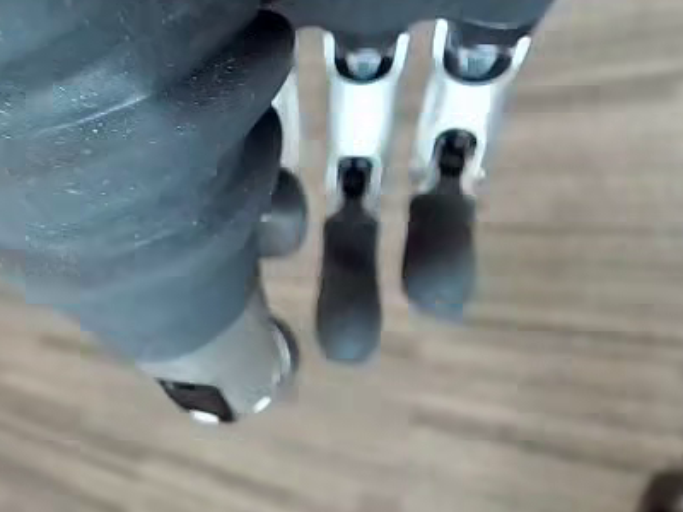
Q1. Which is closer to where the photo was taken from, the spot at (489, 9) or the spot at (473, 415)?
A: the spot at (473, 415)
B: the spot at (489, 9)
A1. B

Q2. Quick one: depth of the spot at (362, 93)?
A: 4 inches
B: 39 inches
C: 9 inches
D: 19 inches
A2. A

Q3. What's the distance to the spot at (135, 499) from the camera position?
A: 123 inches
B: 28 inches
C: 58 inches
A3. B

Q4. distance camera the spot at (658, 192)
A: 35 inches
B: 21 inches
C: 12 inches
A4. B

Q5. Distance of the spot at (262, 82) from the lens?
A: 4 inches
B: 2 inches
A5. B

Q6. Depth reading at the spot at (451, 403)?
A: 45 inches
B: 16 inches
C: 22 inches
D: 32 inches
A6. C

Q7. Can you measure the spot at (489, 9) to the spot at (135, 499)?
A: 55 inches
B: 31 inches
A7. B

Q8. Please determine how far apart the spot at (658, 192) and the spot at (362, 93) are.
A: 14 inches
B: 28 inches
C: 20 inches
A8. C

